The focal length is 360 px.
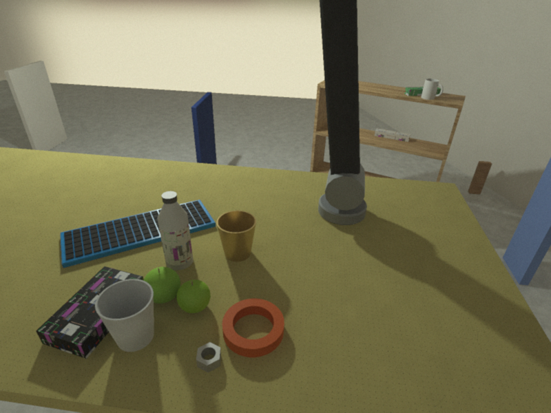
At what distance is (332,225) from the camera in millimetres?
965

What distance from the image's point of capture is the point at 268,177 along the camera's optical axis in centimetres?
118.2

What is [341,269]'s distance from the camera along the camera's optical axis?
820mm

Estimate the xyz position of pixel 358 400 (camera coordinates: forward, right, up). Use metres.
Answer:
(0.567, 0.131, -0.306)

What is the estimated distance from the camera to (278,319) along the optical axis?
0.668m

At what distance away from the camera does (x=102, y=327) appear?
2.109 feet

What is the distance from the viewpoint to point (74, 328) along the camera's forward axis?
0.624 meters

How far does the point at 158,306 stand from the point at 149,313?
115 millimetres

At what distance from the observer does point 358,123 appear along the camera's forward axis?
866 millimetres

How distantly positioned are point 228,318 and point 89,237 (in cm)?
43.8

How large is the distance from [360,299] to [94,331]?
505mm

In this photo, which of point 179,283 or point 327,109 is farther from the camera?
point 327,109

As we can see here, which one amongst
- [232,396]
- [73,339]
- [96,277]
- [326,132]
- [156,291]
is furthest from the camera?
[326,132]

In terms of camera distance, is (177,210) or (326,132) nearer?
(177,210)

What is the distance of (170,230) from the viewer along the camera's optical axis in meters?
0.745

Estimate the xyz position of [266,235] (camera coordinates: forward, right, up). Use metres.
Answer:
(0.919, -0.024, -0.075)

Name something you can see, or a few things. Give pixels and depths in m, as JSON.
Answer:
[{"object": "keyboard", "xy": [124, 234], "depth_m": 0.883}, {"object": "box", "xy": [81, 316], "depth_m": 0.645}, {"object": "cup", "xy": [237, 241], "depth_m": 0.789}]

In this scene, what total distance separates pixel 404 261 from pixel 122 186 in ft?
2.765
